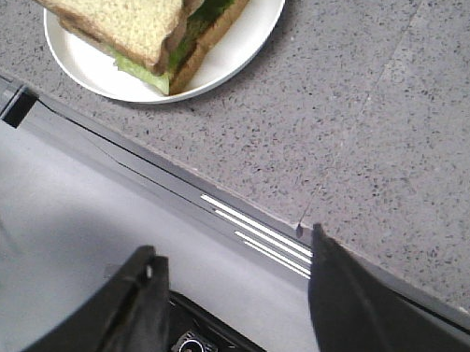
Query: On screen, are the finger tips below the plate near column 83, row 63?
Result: yes
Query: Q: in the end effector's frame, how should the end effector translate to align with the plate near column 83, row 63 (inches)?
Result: 4.3 inches to the left / 0.5 inches up
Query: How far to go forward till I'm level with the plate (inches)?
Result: about 9.4 inches
